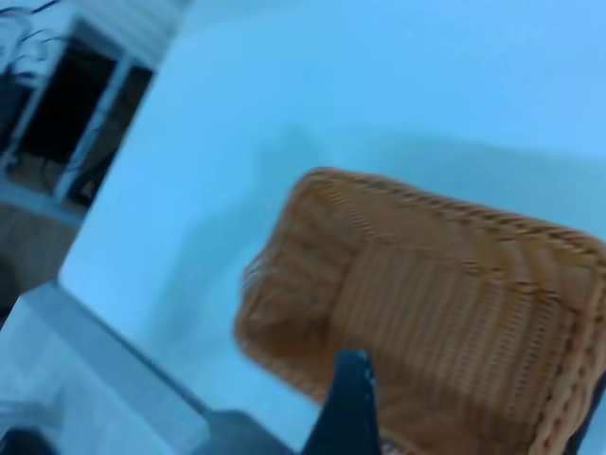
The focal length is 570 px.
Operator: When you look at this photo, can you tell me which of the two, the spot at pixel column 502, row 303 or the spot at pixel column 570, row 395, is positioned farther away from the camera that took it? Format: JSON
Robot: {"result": "spot at pixel column 502, row 303"}
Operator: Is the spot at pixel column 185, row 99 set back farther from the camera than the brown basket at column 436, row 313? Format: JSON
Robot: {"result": true}
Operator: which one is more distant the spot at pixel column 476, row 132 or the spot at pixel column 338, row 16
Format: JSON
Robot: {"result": "spot at pixel column 338, row 16"}
